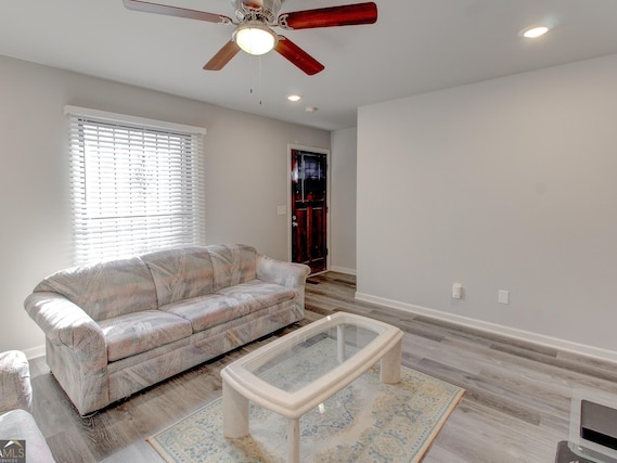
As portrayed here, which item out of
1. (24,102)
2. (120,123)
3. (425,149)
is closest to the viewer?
(24,102)

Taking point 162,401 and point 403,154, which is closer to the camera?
point 162,401

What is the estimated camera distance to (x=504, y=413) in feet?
6.87

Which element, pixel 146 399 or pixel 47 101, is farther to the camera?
pixel 47 101

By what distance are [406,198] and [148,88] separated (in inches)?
121

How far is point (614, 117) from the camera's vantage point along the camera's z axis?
2.64 meters

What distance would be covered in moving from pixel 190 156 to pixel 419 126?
2643 millimetres

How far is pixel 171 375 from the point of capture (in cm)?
245

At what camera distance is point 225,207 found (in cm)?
409

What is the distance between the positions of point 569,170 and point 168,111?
3958mm

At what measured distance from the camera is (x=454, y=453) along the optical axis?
1766 mm

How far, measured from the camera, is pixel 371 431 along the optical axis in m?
1.92

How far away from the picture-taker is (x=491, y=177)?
325 centimetres

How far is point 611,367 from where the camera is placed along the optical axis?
2687mm

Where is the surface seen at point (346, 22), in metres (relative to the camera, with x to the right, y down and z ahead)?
(0.19, -1.03, 1.59)

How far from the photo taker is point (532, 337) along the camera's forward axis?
3.10m

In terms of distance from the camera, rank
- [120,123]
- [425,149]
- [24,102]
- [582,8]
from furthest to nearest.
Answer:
[425,149] → [120,123] → [24,102] → [582,8]

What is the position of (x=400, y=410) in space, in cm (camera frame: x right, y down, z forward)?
(60, 116, 210)

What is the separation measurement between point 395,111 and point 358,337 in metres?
2.74

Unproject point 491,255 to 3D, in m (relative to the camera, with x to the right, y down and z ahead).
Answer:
(1.85, 0.24, 3.29)

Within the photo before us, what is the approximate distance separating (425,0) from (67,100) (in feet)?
9.72

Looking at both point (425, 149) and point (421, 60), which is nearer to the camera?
point (421, 60)

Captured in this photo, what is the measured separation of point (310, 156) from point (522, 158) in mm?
3119
